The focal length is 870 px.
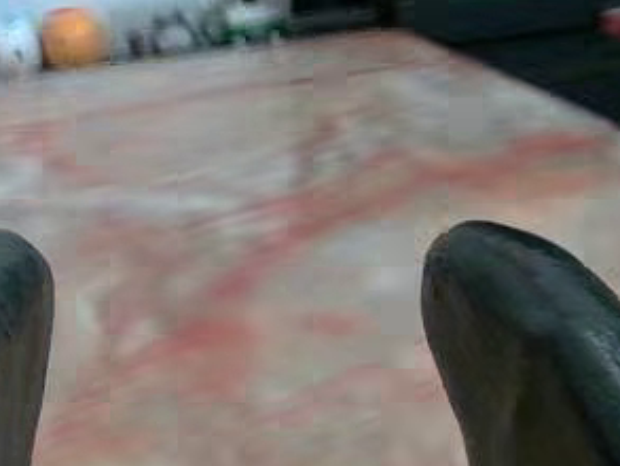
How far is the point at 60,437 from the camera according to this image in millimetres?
311

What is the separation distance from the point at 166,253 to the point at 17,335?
377mm

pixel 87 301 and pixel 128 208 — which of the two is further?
pixel 128 208

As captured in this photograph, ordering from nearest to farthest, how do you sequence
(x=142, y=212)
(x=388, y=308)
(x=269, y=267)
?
(x=388, y=308)
(x=269, y=267)
(x=142, y=212)

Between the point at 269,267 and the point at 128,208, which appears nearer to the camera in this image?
the point at 269,267

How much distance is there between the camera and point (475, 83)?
0.727 metres

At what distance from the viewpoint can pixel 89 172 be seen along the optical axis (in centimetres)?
56.5

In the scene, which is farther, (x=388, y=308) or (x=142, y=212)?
(x=142, y=212)

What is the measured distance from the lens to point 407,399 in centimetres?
33.4

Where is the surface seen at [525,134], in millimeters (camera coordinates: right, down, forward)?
(143, -66, 604)

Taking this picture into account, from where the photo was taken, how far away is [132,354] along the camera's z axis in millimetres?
362

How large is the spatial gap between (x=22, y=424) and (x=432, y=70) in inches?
28.46

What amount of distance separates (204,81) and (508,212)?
38.9 centimetres

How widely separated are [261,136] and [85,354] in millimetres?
291

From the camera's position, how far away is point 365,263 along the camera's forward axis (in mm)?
436

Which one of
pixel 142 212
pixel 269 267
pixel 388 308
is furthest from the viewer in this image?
pixel 142 212

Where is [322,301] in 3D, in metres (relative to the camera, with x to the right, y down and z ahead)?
(0.005, 0.032, 0.403)

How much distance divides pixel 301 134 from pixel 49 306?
20.70 inches

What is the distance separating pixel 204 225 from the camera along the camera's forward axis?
1.584ft

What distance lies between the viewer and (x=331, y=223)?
0.483 metres

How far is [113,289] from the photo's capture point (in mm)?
416

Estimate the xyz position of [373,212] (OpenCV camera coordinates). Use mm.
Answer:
(35, -11, 493)

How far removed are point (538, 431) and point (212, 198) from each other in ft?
1.477
